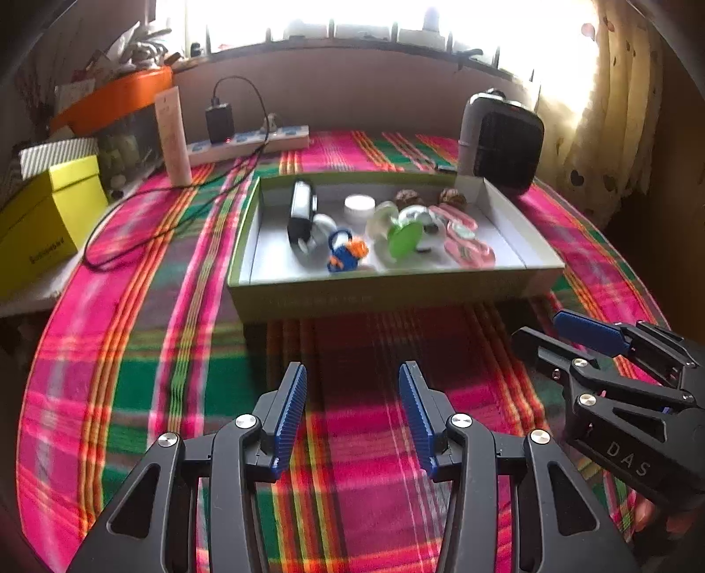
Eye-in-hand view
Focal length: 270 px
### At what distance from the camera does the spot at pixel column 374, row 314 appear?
The camera is separated from the spot at pixel column 374, row 314 by 6.7 inches.

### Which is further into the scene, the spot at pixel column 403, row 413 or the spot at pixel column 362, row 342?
Comparing the spot at pixel column 362, row 342 and the spot at pixel column 403, row 413, the more distant object is the spot at pixel column 362, row 342.

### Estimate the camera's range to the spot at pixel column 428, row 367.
The distance from the camera to the spot at pixel column 428, row 367 is 5.8 inches.

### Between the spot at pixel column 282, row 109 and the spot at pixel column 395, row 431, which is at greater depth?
Ranking the spot at pixel column 282, row 109 and the spot at pixel column 395, row 431 by depth, the farther comes out as the spot at pixel column 282, row 109.

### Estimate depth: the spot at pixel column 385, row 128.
The spot at pixel column 385, row 128 has a depth from the camera of 21.0 inches.

